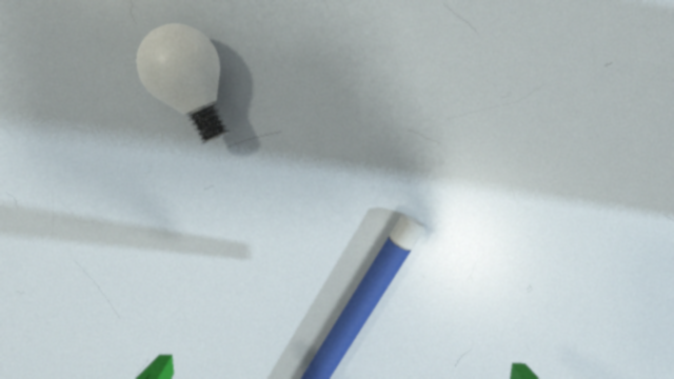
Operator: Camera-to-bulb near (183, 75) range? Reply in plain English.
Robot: The bulb near (183, 75) has a depth from the camera of 152 millimetres.
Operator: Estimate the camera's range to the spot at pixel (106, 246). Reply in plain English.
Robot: Along the camera's viewing axis, the spot at pixel (106, 246) is 195 millimetres out.
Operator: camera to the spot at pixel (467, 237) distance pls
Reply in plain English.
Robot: The photo places the spot at pixel (467, 237) at a depth of 191 millimetres.
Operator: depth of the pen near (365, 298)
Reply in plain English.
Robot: The distance between the lens and the pen near (365, 298) is 187 millimetres.
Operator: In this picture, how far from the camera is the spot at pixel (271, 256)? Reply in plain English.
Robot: The spot at pixel (271, 256) lies at roughly 194 millimetres from the camera.
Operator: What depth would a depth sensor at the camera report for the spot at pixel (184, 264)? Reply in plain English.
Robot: The depth of the spot at pixel (184, 264) is 196 millimetres.
